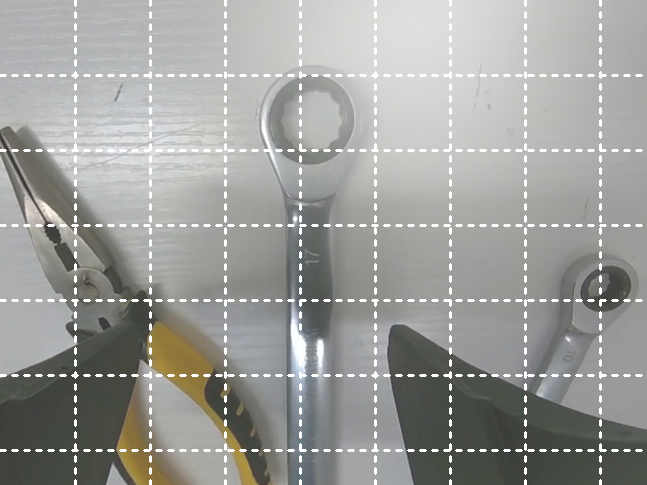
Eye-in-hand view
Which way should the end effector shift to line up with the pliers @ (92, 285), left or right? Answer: Left.
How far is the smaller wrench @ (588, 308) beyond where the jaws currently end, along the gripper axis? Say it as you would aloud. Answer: Ten millimetres.
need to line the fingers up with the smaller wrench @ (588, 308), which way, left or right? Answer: Right.
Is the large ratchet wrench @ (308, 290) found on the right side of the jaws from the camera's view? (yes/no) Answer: Yes.
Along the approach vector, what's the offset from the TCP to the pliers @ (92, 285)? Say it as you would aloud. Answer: Nineteen millimetres.
